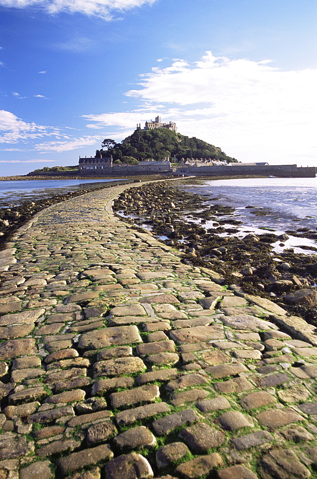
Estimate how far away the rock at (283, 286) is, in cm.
485.9
